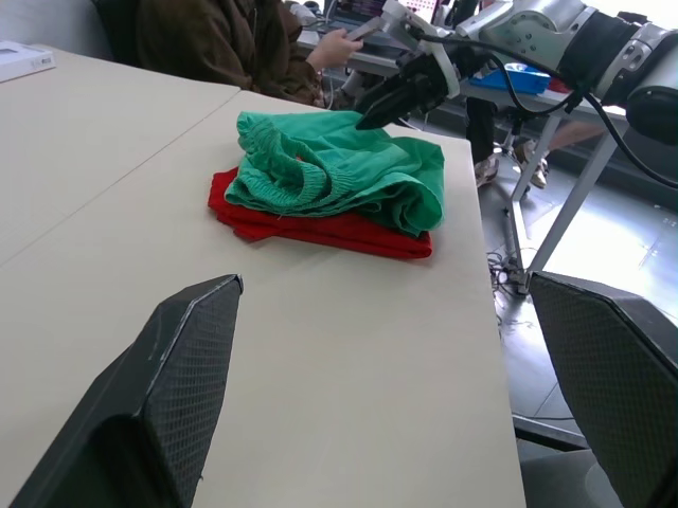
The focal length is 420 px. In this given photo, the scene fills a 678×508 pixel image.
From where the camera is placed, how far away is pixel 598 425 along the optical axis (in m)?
0.074

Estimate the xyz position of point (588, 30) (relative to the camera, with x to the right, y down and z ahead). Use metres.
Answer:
(0.213, -0.190, 0.351)

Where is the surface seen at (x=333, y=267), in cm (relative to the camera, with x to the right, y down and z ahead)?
(-0.5, 1.2, 34.5)

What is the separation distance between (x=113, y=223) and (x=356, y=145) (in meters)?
0.245

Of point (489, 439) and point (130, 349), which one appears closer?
point (130, 349)

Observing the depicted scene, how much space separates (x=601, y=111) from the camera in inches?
14.91

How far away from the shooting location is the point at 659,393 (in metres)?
0.062

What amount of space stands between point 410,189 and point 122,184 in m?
0.266

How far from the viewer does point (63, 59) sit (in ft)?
2.168

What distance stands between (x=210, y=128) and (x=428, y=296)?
351 mm

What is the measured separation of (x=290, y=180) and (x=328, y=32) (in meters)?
0.826

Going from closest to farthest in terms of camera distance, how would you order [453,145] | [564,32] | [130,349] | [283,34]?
[130,349] < [564,32] < [453,145] < [283,34]

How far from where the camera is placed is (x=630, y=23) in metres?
0.339

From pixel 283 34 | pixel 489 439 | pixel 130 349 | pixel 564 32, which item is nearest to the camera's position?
pixel 130 349

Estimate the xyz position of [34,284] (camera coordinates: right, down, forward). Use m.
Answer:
(-0.205, 0.021, 0.278)

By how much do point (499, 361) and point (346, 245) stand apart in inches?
6.10

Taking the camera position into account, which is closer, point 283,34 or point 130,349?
point 130,349

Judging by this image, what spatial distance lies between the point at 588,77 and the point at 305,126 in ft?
0.875

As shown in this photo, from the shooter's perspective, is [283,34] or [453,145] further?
[283,34]

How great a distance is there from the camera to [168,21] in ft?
2.676

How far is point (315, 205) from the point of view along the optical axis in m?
0.358

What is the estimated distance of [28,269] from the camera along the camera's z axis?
0.942ft

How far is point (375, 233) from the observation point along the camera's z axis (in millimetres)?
375
